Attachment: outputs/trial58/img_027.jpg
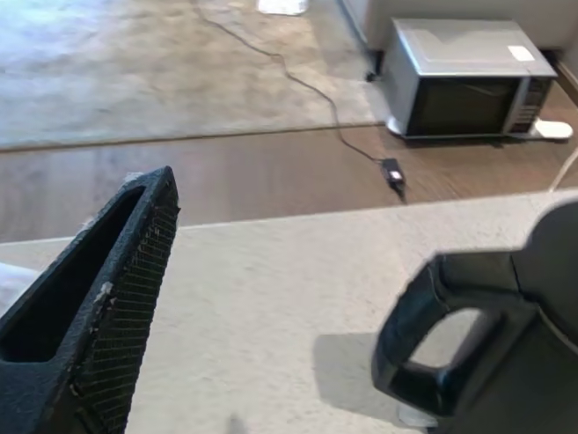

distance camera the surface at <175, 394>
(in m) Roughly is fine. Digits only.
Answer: 0.4
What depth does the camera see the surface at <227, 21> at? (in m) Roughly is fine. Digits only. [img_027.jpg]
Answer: 2.3
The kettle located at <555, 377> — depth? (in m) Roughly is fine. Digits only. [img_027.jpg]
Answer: 0.3
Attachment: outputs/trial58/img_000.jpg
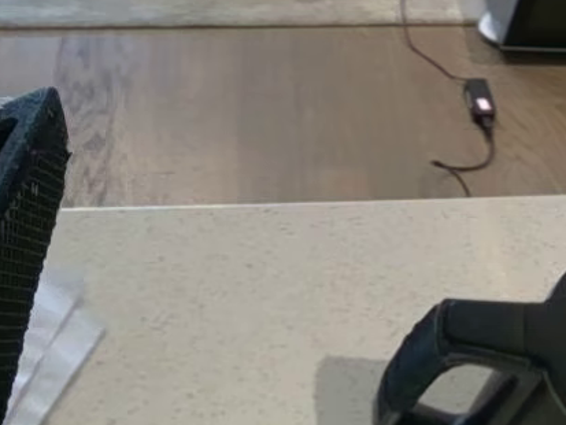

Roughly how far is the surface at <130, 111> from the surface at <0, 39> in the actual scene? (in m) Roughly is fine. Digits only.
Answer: 0.4
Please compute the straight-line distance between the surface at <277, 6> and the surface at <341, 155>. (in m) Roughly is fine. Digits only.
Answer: 0.5
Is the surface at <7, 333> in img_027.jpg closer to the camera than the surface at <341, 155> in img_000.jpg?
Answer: Yes.
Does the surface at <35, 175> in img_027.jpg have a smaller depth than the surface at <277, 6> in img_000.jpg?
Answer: Yes.
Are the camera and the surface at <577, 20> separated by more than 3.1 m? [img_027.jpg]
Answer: No.
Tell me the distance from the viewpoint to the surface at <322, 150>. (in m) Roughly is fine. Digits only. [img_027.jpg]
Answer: 1.8
